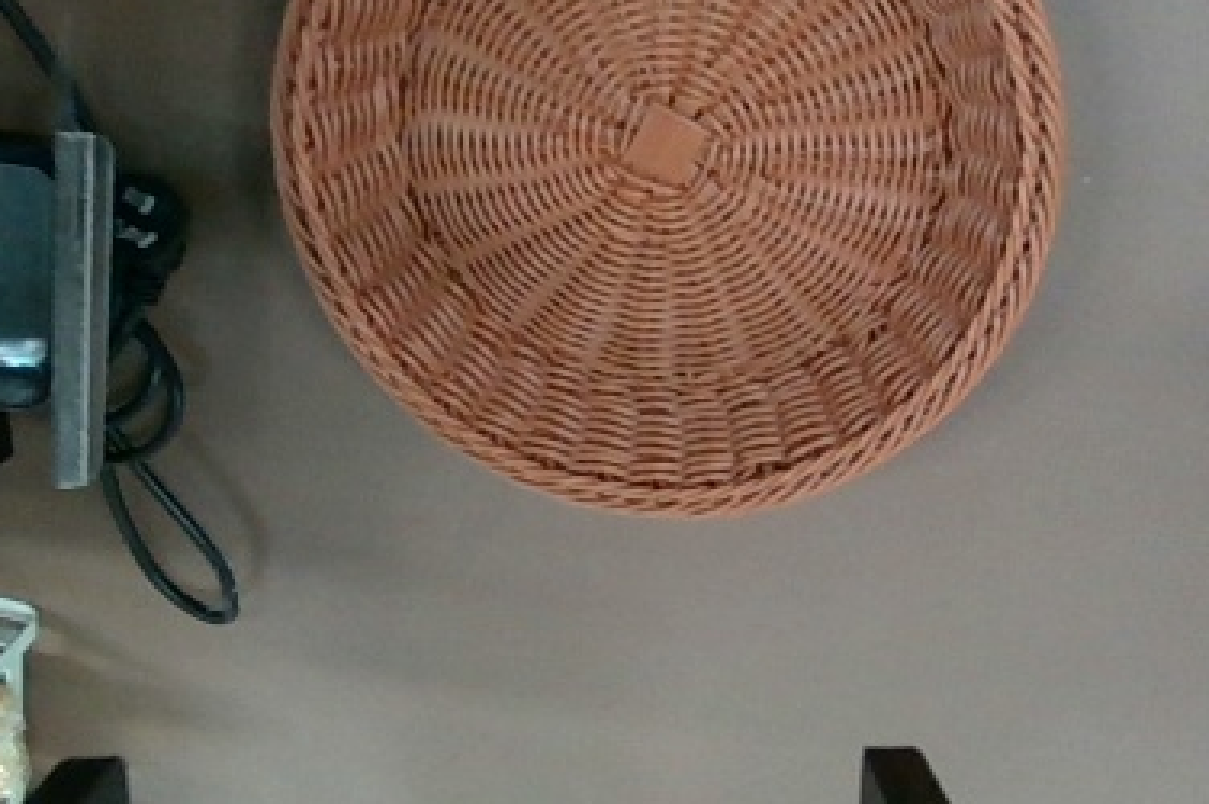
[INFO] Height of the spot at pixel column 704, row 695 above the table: 0 cm
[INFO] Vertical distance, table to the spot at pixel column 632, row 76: 2 cm
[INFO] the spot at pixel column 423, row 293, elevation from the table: 3 cm
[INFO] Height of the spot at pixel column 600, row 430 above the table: 3 cm
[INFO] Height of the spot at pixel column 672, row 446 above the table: 4 cm
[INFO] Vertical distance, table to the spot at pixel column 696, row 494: 5 cm
